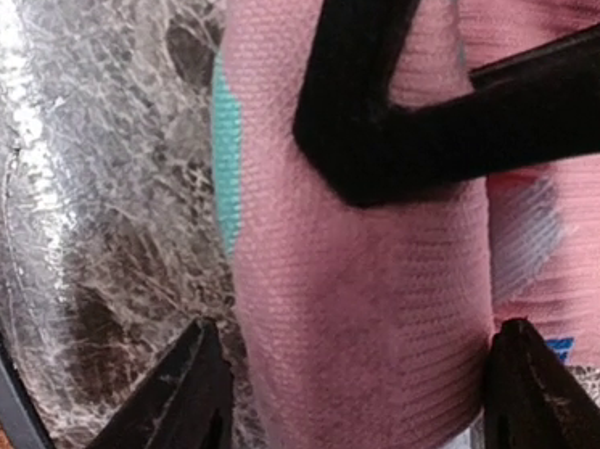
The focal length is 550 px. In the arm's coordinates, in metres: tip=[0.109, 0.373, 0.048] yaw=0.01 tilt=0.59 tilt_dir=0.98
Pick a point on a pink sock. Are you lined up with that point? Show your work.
Pink sock: pixel (369, 321)
Going straight down, the gripper lands at: (358, 351)
Gap right in the image ≈ -0.003 m
Gap up in the image ≈ 0.011 m
Image right, in the arm's axes = (cos(yaw), sin(yaw)) = (cos(0.01), sin(0.01)) = (1.000, 0.010)
Image up, in the arm's axes = (-sin(yaw), cos(yaw)) = (-0.010, 1.000)
Move = gap right × image right + gap up × image up = -0.003 × (1.000, 0.010) + 0.011 × (-0.010, 1.000) = (-0.003, 0.011) m
Goal = tip + move = (0.109, 0.373) + (-0.003, 0.011) = (0.106, 0.384) m
Distance to move = √((-0.003)² + 0.011²) = 0.011 m
Lined up (within 0.02 m)? 0.011 < 0.02, so yes
